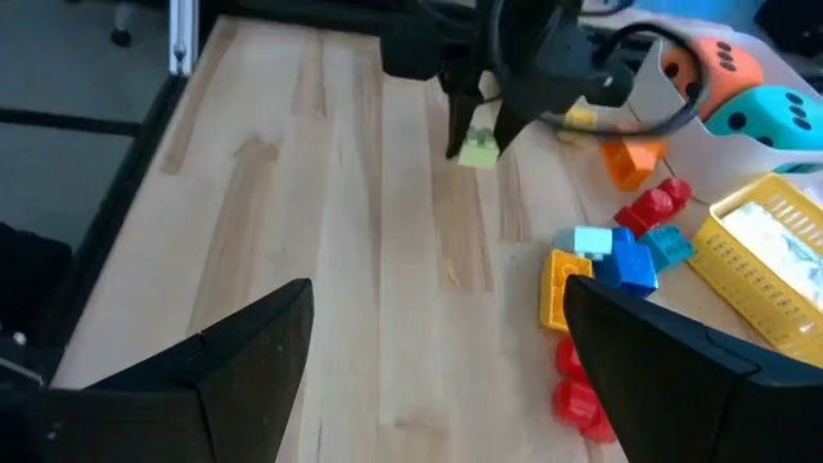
Find the left/right offset of the yellowish bin at (785, 315) relative to the tips of the gripper.
[1] 26.9 centimetres left
[2] 26.9 centimetres right
Answer: 2
how far is the yellowish bin at (785, 315) in front of gripper along the direction its pointing
[1] 17.3 centimetres
[2] 36.9 centimetres
Answer: 1
What's the vertical misalignment between the gripper heading and the yellowish bin at (785, 315), seen in the wrist cam?
[1] 11.2 centimetres down
[2] 11.2 centimetres up
Answer: 1
